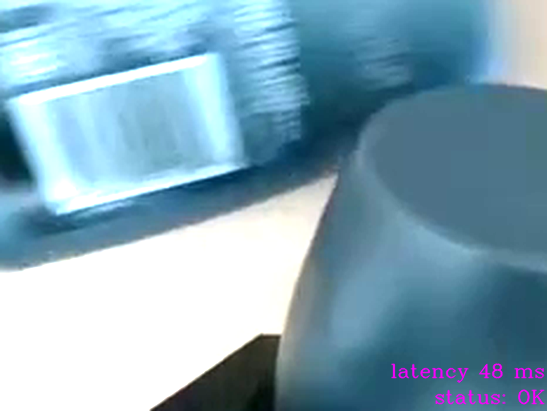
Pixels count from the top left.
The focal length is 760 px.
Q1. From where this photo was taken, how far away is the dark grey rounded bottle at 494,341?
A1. 0.06 m

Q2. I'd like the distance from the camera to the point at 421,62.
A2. 0.09 m

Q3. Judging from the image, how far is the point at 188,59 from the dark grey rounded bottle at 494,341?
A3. 0.05 m

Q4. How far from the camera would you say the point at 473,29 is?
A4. 0.09 m

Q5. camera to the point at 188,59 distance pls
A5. 0.09 m

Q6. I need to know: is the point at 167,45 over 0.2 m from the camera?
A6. No

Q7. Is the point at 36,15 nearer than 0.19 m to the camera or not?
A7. Yes

